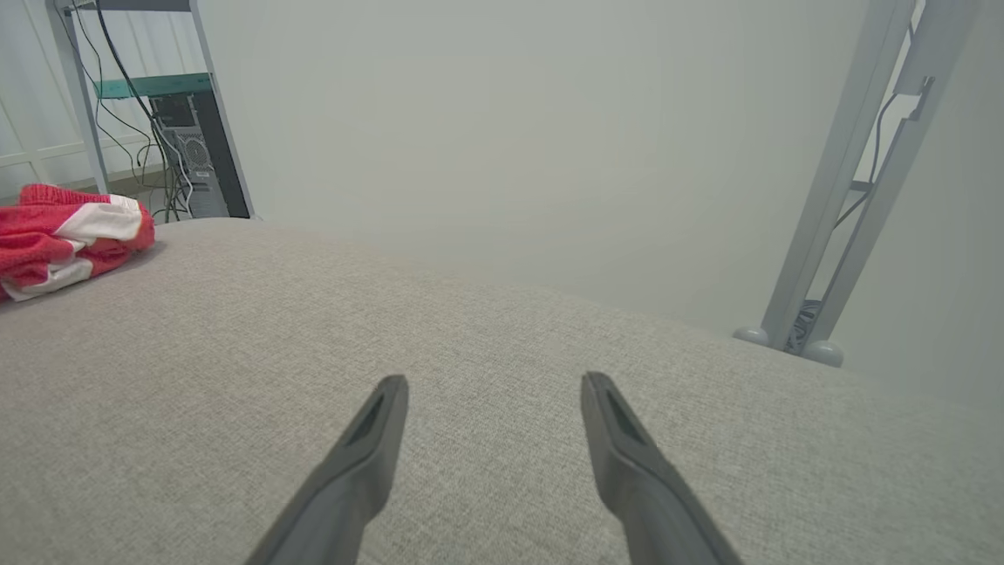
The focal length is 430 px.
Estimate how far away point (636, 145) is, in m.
0.487
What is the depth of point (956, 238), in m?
0.378
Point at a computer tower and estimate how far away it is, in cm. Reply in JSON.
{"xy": [188, 119], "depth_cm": 112.5}
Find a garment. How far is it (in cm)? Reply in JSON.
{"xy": [30, 247], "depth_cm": 27.6}
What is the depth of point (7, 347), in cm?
23.3
